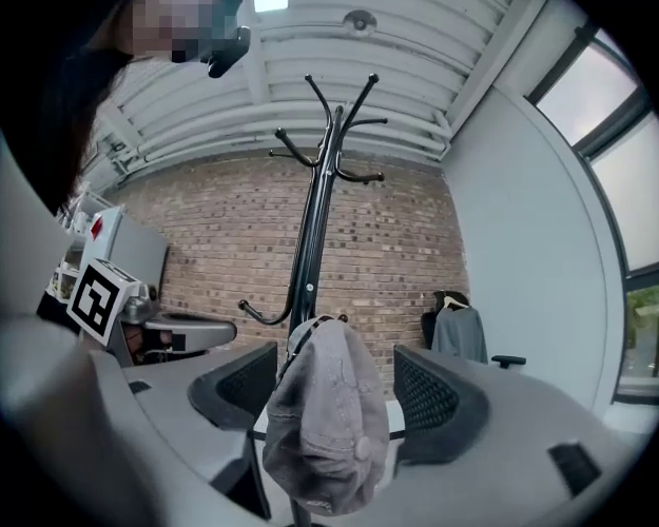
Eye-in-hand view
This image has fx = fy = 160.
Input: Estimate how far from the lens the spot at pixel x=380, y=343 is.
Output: 100.3 centimeters.
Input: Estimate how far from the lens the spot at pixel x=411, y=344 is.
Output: 100.5 centimeters.
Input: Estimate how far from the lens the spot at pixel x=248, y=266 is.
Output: 108.1 centimeters.
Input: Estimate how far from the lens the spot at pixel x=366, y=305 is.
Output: 105.8 centimeters.
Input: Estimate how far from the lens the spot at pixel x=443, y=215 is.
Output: 127.0 centimeters.
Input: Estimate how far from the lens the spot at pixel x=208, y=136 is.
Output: 108.1 centimeters.
